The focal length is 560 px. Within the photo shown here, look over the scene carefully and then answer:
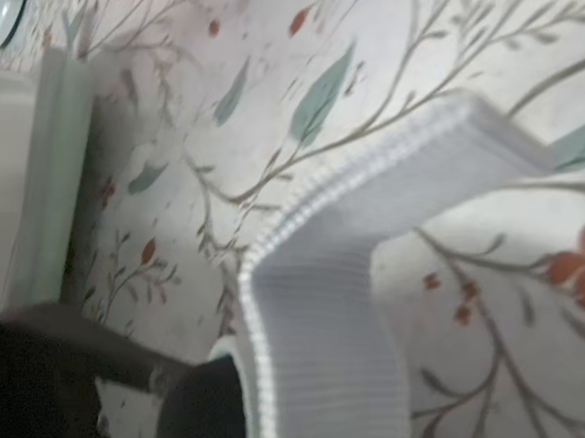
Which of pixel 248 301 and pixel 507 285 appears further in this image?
pixel 507 285

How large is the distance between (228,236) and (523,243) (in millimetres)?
100

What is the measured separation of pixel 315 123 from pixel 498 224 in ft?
0.218

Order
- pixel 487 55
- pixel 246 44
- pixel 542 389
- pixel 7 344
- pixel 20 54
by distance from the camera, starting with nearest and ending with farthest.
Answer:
pixel 542 389 < pixel 487 55 < pixel 7 344 < pixel 246 44 < pixel 20 54

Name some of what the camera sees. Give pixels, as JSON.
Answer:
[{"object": "loose grey zip strip", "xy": [320, 431]}]

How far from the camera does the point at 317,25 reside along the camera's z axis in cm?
17.5

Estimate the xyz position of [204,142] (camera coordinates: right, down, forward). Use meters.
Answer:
(-0.033, -0.026, 0.209)

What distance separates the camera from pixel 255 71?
19.4cm

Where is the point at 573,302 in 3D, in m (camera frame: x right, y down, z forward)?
(0.053, 0.015, 0.105)

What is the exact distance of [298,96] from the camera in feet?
0.572

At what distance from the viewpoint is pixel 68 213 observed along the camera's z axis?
0.243 metres

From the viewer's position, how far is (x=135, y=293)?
225mm

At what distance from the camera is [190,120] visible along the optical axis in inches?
8.63

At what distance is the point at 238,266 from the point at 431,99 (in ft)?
0.256

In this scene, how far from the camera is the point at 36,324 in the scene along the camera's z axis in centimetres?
16.0

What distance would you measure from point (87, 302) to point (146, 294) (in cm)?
5.3

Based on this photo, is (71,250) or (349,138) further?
(71,250)

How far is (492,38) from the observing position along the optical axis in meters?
0.130
